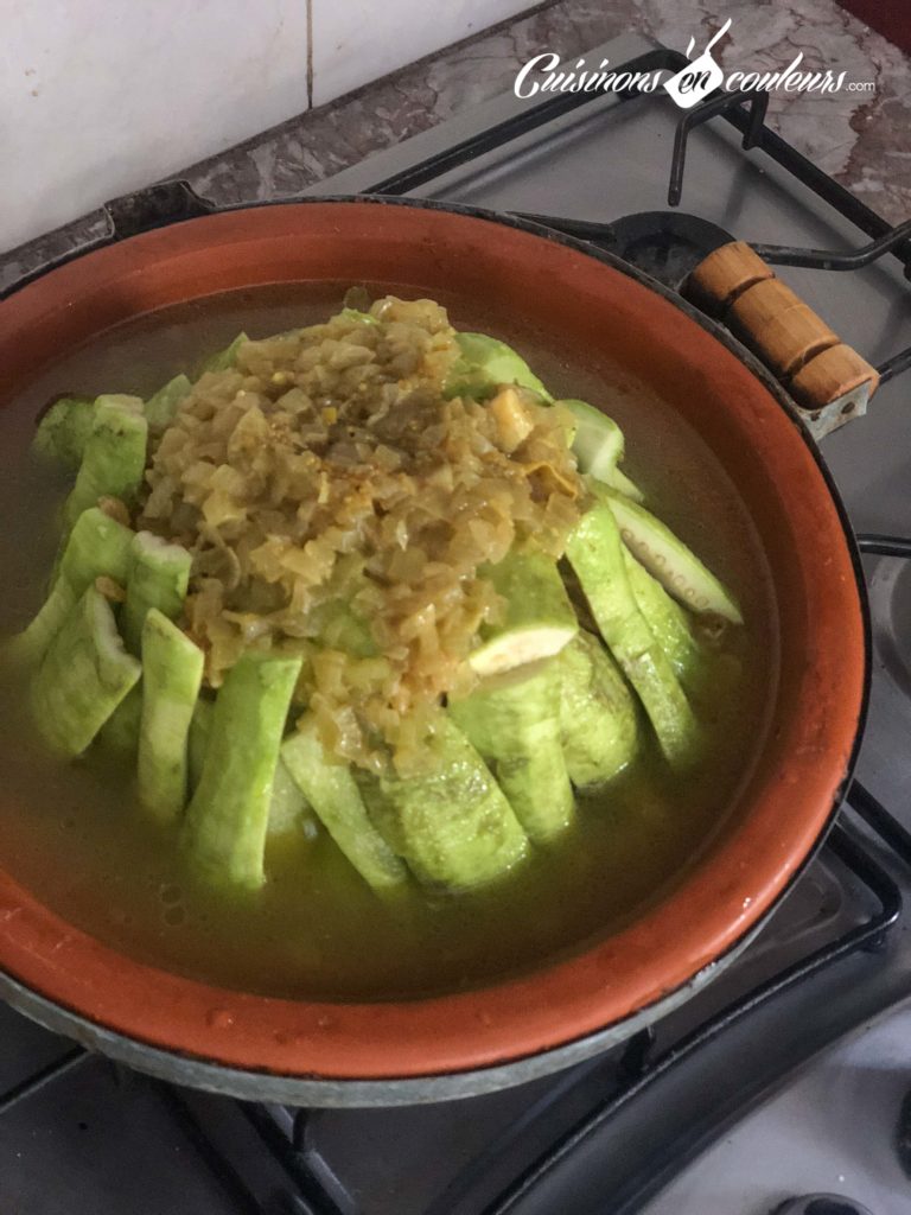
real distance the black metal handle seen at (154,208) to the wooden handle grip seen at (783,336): 10 in
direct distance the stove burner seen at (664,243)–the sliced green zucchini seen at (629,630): 11 in
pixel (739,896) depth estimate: 22 in
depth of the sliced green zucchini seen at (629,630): 24 in
